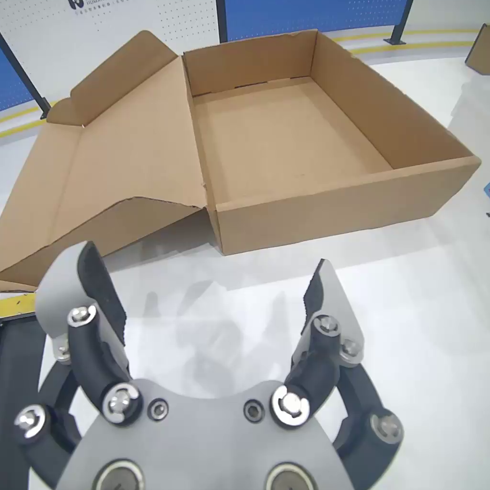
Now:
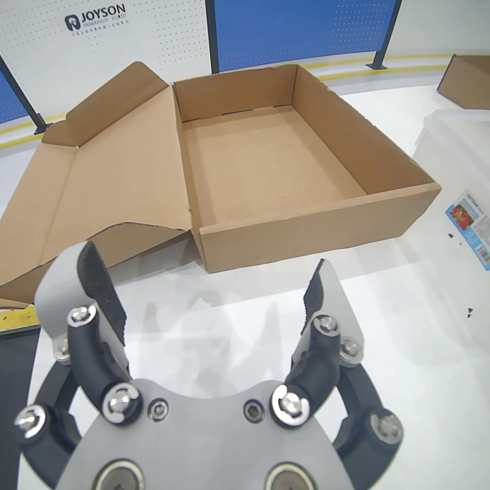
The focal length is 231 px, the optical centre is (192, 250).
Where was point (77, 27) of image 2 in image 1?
[80, 5]
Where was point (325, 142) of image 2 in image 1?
[348, 115]
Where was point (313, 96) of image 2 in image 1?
[335, 65]
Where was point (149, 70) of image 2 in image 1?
[157, 39]
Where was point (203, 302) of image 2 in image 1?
[218, 285]
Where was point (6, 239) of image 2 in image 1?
[13, 222]
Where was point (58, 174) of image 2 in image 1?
[63, 155]
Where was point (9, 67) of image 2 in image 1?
[13, 50]
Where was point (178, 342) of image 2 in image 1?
[191, 327]
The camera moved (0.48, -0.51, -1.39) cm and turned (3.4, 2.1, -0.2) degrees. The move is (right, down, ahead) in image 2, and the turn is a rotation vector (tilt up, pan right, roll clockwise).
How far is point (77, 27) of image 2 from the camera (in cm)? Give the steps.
In image 1: (80, 5)
Lens distortion: too large to triangulate
Estimated depth ≈ 133.0 cm
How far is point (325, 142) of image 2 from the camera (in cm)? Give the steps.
In image 1: (348, 115)
Lens distortion: too large to triangulate
Estimated depth ≈ 32.6 cm
